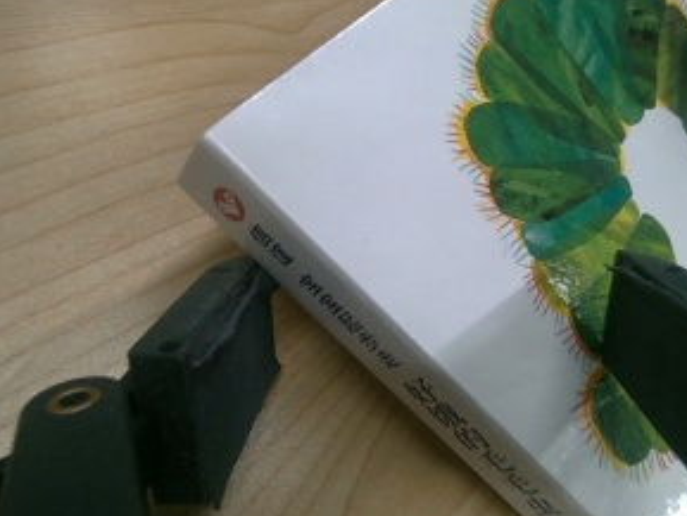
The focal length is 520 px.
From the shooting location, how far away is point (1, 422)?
0.086 meters

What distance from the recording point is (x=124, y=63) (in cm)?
13.8

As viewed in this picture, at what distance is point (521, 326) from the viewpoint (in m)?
0.086

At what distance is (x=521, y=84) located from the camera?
0.323ft

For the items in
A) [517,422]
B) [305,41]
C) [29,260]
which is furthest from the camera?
[305,41]

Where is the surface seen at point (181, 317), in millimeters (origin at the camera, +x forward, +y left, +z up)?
(73, 22, -8)

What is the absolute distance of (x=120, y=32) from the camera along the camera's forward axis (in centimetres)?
14.3

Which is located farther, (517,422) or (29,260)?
(29,260)

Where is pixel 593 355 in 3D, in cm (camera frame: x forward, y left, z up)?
(9.1, -4.6, -1.8)

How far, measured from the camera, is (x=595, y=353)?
0.091 m

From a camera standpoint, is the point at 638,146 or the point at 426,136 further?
the point at 638,146

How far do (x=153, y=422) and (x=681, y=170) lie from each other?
124 millimetres

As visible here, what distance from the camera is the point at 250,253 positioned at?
0.087 metres

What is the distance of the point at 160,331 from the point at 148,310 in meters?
0.039

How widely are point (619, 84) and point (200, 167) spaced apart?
0.312 feet

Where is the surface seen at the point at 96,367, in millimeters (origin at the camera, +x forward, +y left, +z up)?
(96, 44, -20)

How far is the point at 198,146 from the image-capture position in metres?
0.077

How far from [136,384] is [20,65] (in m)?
0.098

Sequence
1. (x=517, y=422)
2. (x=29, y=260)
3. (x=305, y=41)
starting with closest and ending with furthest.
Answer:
(x=517, y=422) < (x=29, y=260) < (x=305, y=41)

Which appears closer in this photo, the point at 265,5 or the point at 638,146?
the point at 638,146

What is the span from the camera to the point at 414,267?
0.081 meters

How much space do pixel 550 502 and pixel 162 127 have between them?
118 mm
